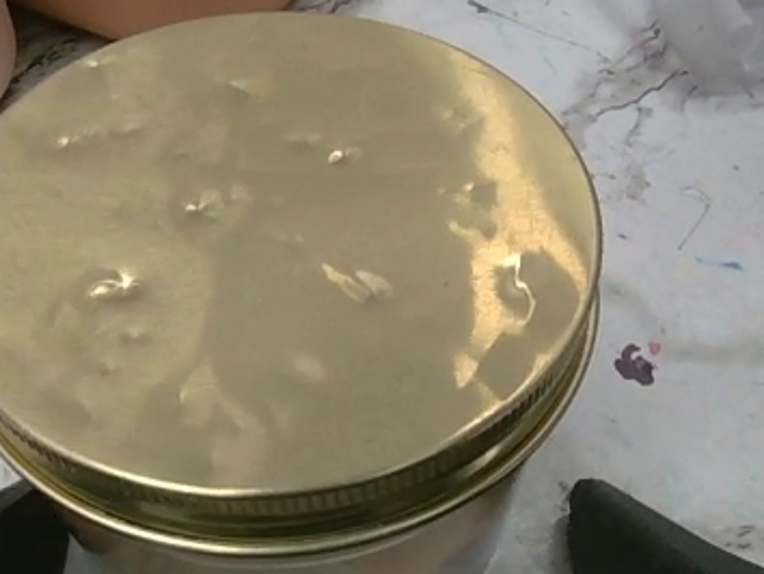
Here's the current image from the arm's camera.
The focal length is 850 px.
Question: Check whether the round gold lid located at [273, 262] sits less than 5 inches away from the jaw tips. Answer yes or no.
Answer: Yes

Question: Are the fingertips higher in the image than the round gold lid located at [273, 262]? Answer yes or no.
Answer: No

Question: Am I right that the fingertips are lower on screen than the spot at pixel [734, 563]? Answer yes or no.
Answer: No

